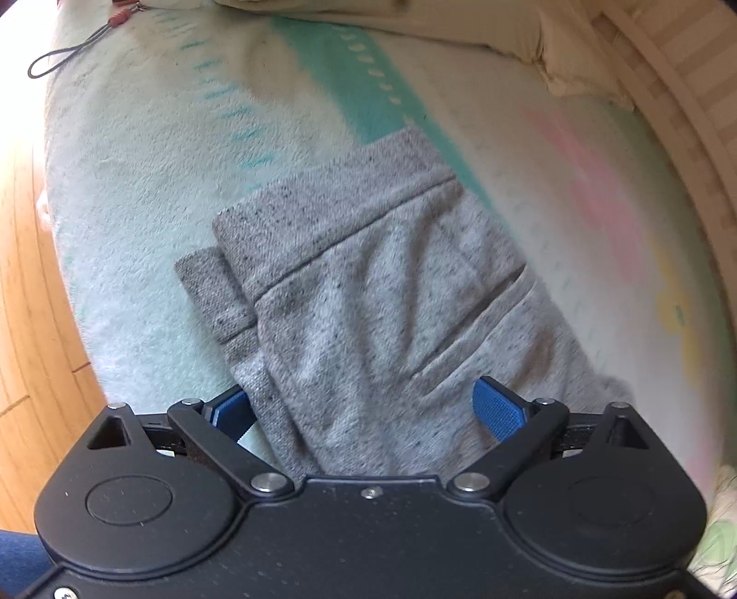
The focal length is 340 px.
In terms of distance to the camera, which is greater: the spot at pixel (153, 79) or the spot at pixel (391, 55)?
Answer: spot at pixel (391, 55)
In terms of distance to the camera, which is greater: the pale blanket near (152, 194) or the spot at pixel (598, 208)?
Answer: spot at pixel (598, 208)
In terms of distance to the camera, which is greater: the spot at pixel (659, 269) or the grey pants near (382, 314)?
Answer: spot at pixel (659, 269)
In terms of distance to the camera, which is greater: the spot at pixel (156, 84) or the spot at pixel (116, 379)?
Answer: spot at pixel (156, 84)
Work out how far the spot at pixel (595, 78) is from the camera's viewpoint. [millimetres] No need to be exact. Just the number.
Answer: 579
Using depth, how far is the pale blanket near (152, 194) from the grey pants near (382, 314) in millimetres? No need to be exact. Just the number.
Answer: 124
